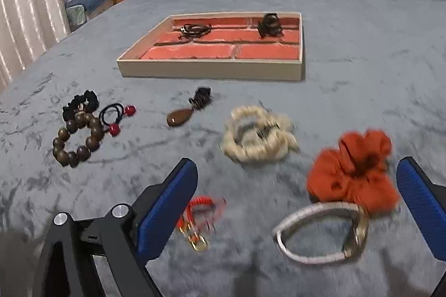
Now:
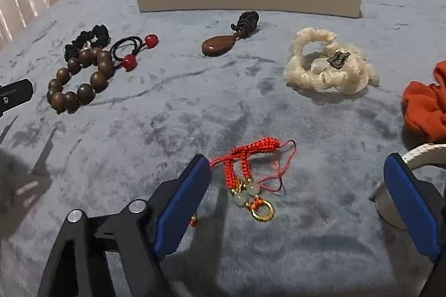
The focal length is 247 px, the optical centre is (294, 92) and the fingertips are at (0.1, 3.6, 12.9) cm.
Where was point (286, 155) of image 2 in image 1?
[218, 207]
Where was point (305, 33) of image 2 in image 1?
[237, 113]
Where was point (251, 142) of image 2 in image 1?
[196, 197]
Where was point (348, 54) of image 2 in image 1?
[272, 129]
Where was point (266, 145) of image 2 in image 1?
[203, 201]
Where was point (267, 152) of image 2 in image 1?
[205, 205]
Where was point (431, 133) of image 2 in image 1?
[320, 197]
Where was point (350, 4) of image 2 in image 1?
[292, 70]
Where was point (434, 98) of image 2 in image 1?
[336, 165]
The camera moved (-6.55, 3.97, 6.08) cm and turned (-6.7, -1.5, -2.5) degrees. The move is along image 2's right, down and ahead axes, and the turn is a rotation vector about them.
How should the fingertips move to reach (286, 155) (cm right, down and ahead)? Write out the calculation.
In image 1: (218, 207)
Lens distortion: too large to triangulate
Depth ≈ 16.0 cm
Right of the camera = (x - centre x) · depth / focal length = (286 - 294) · 16.0 / 247 = -0.5 cm
Down from the camera = (y - centre y) · depth / focal length = (155 - 92) · 16.0 / 247 = 4.1 cm
From the fingertips = (right, down, depth) - fingertips = (-0.5, 4.1, 16.0) - (0.1, 3.6, 12.9) = (-0.6, 0.5, 3.1) cm
Between the fingers? no
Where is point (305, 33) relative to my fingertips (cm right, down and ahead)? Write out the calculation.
In image 1: (237, 113)
Lens distortion: small
Without the rotation = (237, 113) rotated by (6.7, 1.5, 2.5) degrees = (244, 82)
Disparity in x = 244 - 305 = -61 px
Pixels from centre = 244 - 294 = -50 px
Depth = (focal length · move right - pixels from centre · move ahead) / disparity = (247 · (-6.55) - (-50) · 6.08) / (-61) = (-1617.85 - (-304)) / (-61) = -1313.85 / (-61) = 21.5 cm
Right of the camera = (x - centre x) · depth / focal length = (305 - 294) · 21.5 / 247 = 1.0 cm
Down from the camera = (y - centre y) · depth / focal length = (33 - 92) · 21.5 / 247 = -5.1 cm
From the fingertips = (right, down, depth) - fingertips = (1.0, -5.1, 21.5) - (0.1, 3.6, 12.9) = (0.9, -8.7, 8.6) cm
Between the fingers? no
